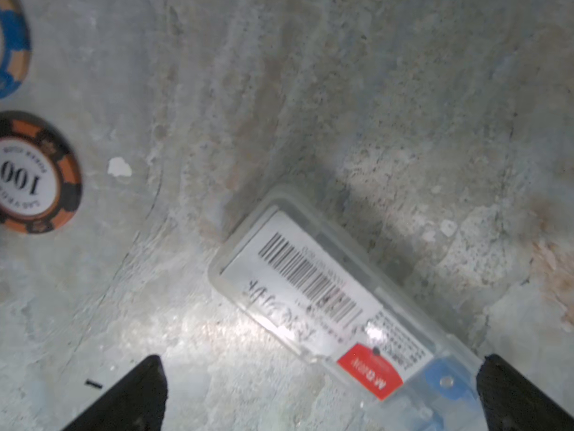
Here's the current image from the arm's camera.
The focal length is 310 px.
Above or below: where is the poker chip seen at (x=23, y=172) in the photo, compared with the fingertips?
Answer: In the photo, the poker chip seen at (x=23, y=172) is above the fingertips.
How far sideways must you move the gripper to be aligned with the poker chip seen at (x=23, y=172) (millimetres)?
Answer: 105 millimetres left, approximately.
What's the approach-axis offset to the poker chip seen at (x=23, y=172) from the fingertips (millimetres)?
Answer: About 41 millimetres, forward only.
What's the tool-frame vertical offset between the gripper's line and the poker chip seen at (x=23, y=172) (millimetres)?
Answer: 45 millimetres up in the tool frame.
